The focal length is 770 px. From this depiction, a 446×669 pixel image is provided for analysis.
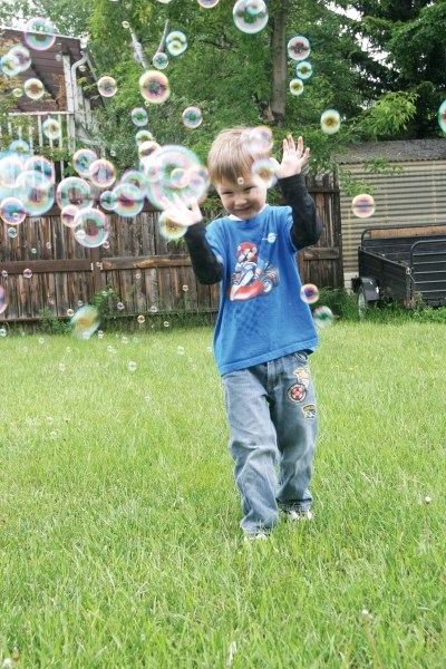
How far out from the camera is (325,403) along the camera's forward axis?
15.3 feet

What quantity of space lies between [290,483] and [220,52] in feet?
33.5

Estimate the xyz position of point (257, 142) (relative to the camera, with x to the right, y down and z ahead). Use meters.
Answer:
(0.12, -0.68, 2.71)

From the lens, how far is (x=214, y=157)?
2.62 m

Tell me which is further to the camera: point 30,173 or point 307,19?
point 307,19

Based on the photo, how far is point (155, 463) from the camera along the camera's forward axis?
3.55m

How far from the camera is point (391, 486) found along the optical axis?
2969 millimetres

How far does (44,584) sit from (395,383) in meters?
3.35

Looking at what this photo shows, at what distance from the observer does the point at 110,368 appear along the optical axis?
22.0 ft

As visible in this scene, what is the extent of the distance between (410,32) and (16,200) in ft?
48.7

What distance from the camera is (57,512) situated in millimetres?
3008

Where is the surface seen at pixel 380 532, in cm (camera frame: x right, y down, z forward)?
(51, 64, 249)

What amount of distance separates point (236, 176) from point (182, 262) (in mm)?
8531

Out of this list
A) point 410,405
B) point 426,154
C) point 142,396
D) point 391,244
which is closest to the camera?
point 410,405

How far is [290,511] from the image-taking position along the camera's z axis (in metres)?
2.85

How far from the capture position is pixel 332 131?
21.0 feet

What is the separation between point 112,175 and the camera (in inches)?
281

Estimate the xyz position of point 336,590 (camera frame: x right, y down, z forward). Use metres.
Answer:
(0.31, 0.70, 2.10)

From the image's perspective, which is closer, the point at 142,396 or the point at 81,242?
the point at 142,396

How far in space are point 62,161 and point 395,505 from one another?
12449mm

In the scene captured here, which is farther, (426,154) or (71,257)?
(426,154)

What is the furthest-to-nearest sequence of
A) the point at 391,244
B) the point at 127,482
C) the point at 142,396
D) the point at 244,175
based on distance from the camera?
the point at 391,244 > the point at 142,396 > the point at 127,482 > the point at 244,175

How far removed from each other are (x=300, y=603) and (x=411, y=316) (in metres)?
8.19
